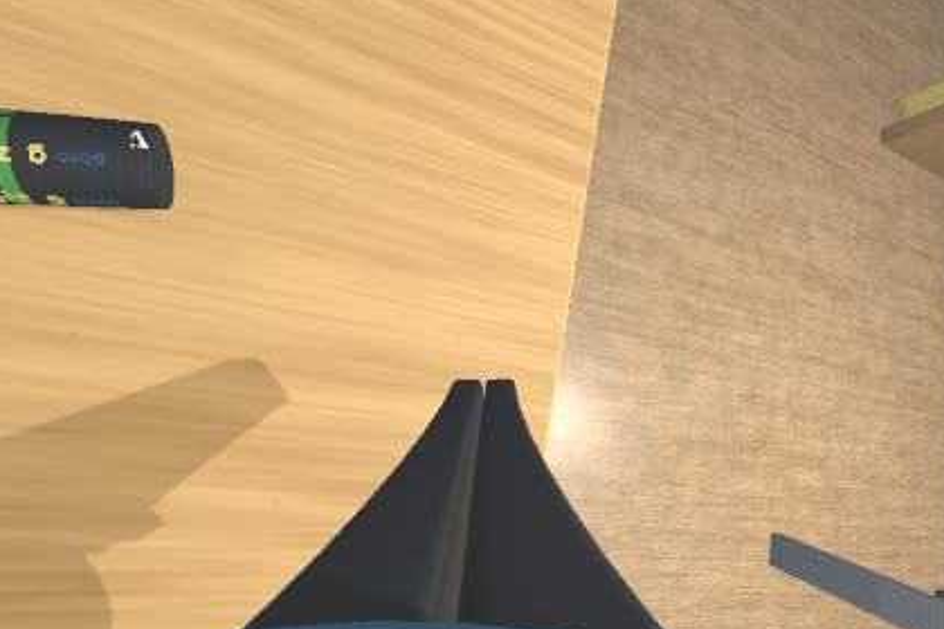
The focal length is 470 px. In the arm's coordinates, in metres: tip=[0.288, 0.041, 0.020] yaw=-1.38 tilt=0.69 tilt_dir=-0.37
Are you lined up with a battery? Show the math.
Battery: at (61, 160)
Where the gripper would land if lowered straight down: (427, 383)
Error right in the picture ≈ -0.083 m
Error up in the picture ≈ 0.055 m
Picture right, in the arm's axes = (cos(yaw), sin(yaw)) = (cos(-1.38), sin(-1.38)) = (0.190, -0.982)
Picture up, in the arm's axes = (-sin(yaw), cos(yaw)) = (0.982, 0.190)
Move = error right * picture right + error up * picture up = -0.083 * (0.190, -0.982) + 0.055 * (0.982, 0.190) = (0.038, 0.092) m
New position = tip + move = (0.288, 0.041) + (0.038, 0.092) = (0.326, 0.133) m
Distance to move = sqrt(0.038^2 + 0.092^2) = 0.100 m
Lined up (within 0.02 m)? 0.100 >= 0.02, so no
